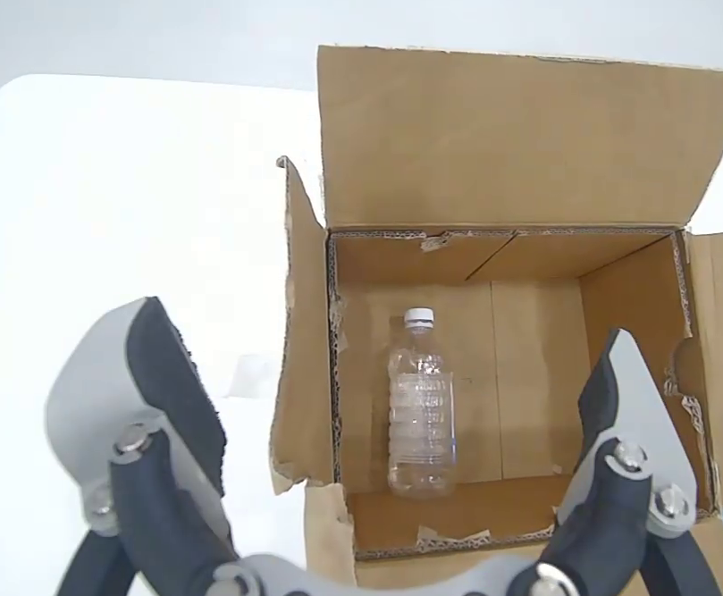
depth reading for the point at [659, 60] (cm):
129.8
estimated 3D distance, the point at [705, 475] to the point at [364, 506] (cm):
28.7
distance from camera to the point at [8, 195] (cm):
47.7
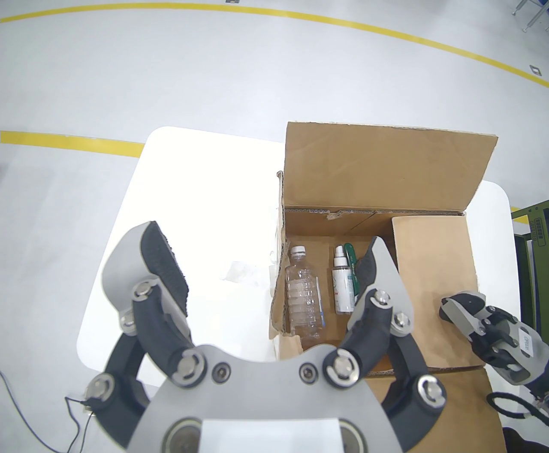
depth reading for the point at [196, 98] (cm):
130.2
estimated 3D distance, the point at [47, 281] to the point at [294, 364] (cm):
151.6
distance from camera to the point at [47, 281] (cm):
99.4
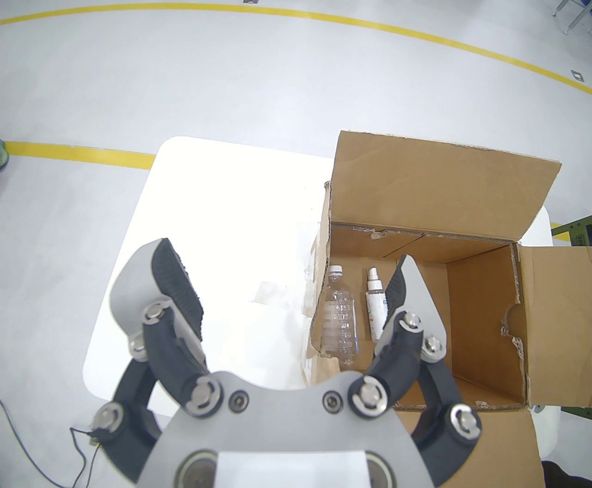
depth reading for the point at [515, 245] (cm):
31.9
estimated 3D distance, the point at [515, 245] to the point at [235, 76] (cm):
166.0
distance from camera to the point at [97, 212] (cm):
111.5
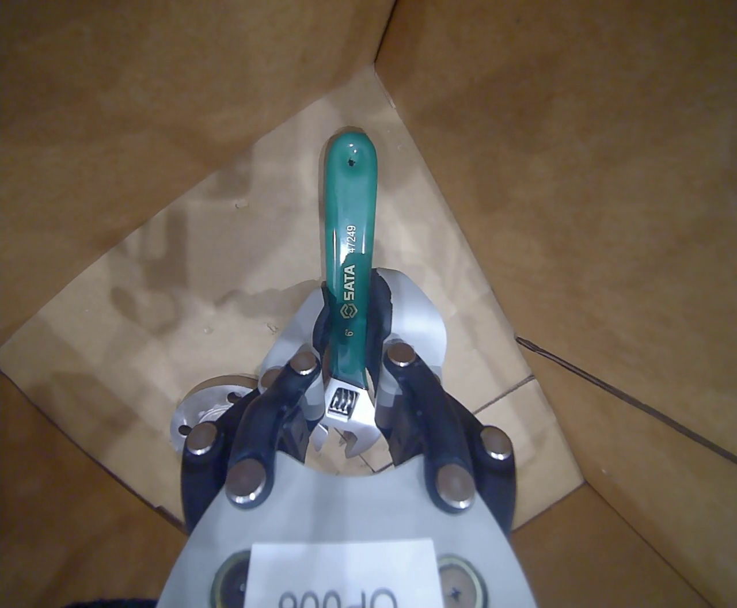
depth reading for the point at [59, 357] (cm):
13.4
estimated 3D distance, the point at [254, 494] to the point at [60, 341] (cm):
15.2
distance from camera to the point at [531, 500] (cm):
19.6
